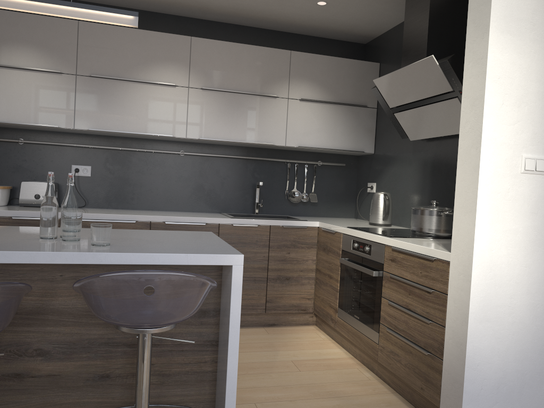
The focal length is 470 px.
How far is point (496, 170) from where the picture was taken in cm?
204

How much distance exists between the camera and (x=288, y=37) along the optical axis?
4231mm

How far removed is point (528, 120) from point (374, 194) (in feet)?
5.53

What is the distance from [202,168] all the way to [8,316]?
8.85 ft

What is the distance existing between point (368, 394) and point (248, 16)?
3000 mm

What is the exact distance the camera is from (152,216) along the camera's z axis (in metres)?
3.40

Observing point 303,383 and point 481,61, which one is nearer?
point 481,61

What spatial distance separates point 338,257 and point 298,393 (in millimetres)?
1096

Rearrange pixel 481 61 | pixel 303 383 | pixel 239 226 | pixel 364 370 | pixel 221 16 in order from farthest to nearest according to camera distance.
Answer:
1. pixel 221 16
2. pixel 239 226
3. pixel 364 370
4. pixel 303 383
5. pixel 481 61

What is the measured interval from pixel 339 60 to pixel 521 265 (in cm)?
251

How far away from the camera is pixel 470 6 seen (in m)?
2.11

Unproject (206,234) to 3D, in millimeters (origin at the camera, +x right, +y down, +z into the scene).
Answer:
(-330, 153, 2367)

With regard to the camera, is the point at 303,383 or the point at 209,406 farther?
the point at 303,383

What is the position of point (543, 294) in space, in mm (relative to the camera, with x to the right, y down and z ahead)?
(1234, 412, 2144)

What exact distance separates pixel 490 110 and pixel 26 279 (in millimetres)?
1977

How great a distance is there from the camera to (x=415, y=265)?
2.44 m

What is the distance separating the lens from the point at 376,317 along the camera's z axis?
111 inches

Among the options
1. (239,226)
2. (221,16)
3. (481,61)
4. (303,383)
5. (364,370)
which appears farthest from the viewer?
(221,16)

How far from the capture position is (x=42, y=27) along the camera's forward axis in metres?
3.40

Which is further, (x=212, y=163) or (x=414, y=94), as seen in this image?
(x=212, y=163)

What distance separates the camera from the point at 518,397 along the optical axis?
213 centimetres

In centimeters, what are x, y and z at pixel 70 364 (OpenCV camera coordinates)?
(-77, 61, 179)

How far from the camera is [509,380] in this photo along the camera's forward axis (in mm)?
2115
